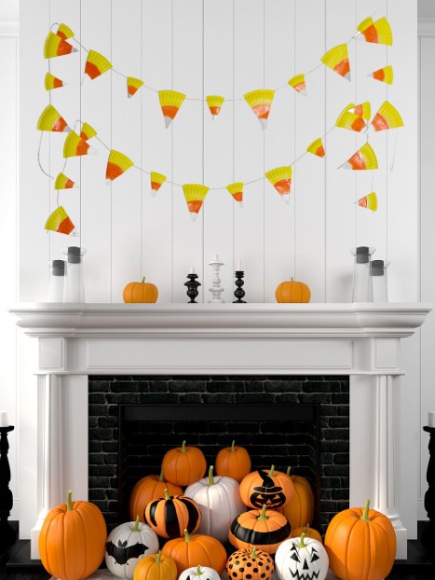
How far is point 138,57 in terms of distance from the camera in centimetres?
285

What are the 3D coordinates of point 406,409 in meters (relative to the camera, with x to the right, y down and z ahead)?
(0.98, 0.62, 3.01)

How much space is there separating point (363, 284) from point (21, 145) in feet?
5.77

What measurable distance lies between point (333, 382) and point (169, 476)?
0.88 m

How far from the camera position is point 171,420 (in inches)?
107

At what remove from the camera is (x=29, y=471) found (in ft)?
9.22

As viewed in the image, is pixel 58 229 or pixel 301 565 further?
pixel 58 229

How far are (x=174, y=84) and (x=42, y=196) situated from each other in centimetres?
84

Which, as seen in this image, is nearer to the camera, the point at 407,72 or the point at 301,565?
the point at 301,565

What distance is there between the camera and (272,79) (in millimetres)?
2862

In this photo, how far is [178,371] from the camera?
2.65 m

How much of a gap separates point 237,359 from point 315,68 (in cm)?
146

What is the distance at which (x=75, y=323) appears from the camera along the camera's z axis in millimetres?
2564

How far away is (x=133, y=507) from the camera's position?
2689 mm

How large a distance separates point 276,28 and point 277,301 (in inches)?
52.2

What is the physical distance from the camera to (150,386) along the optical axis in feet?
8.82

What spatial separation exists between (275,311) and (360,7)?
1.55 m

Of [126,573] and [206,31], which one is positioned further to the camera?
[206,31]

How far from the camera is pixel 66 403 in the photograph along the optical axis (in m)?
2.66

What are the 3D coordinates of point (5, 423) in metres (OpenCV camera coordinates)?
(-1.06, 0.67, 2.90)

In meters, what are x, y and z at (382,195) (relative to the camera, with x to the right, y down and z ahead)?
(0.80, -0.46, 2.86)
